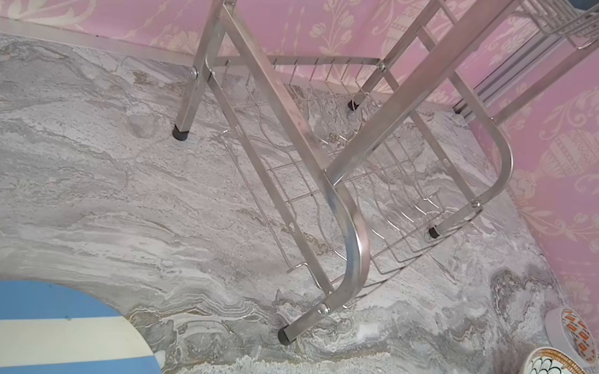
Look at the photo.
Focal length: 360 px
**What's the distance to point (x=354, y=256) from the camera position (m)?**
0.241

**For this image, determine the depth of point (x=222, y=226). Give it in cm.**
36.5

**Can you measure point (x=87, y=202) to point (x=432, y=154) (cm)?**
56.4

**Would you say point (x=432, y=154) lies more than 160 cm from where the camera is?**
no

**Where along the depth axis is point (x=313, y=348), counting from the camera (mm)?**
343

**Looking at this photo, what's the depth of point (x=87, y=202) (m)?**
0.308

